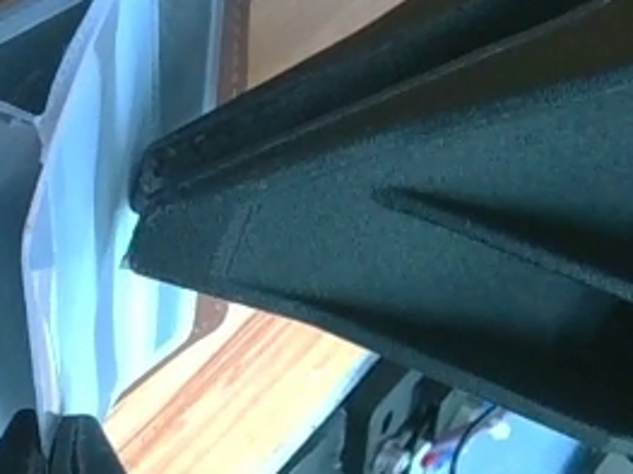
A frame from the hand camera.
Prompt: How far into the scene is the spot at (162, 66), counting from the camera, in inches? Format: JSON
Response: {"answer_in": 6.5}

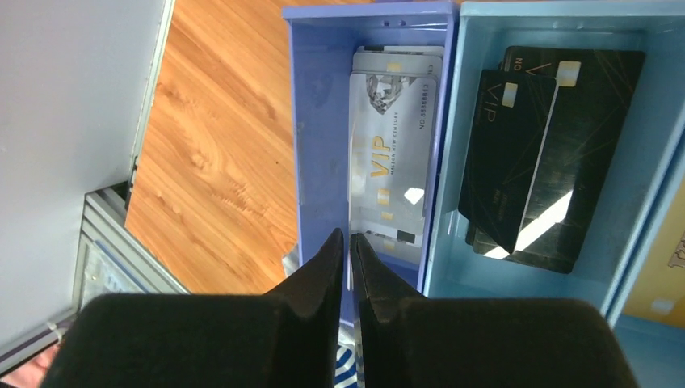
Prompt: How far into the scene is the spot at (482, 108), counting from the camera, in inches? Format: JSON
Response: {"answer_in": 7.4}

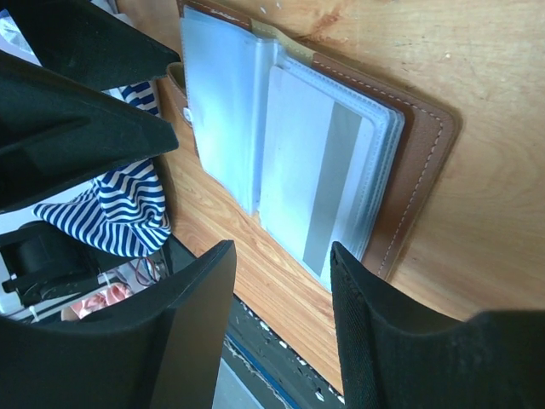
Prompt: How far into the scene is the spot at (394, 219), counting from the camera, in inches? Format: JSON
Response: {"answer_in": 5.2}

